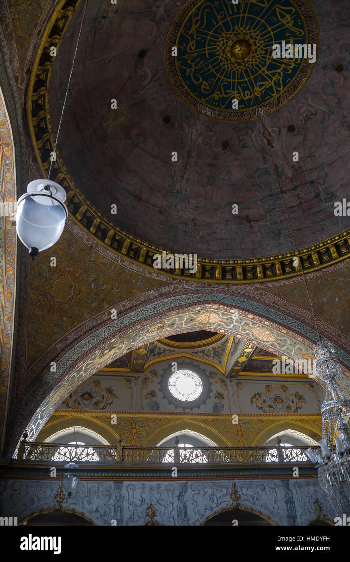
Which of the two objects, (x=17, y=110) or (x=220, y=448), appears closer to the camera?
(x=17, y=110)

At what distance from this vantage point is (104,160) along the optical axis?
9047 mm

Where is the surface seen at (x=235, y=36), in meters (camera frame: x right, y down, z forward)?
(1.26, -5.11, 8.90)

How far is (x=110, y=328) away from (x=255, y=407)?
18.6 feet

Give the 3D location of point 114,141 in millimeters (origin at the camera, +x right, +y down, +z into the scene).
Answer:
(-1301, -3008, 9148)

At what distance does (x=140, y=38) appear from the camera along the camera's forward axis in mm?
8211

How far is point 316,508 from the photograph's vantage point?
830 cm

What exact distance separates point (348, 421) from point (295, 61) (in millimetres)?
7274

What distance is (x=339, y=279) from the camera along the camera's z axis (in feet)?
28.6

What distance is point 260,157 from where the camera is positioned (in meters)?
9.89

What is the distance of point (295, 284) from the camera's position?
891 centimetres

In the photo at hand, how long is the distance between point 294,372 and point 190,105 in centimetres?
790

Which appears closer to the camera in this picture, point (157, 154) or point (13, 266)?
point (13, 266)

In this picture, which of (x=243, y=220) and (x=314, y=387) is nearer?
(x=243, y=220)

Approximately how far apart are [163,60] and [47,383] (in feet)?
22.3

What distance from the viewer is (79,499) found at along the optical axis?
7777 millimetres

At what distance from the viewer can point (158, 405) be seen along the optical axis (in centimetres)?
1139

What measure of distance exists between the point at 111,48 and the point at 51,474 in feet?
25.9

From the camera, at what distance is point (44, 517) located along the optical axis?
28.7 feet

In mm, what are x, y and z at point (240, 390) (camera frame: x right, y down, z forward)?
(1860, 3126, 12102)

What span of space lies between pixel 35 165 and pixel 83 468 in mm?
5563
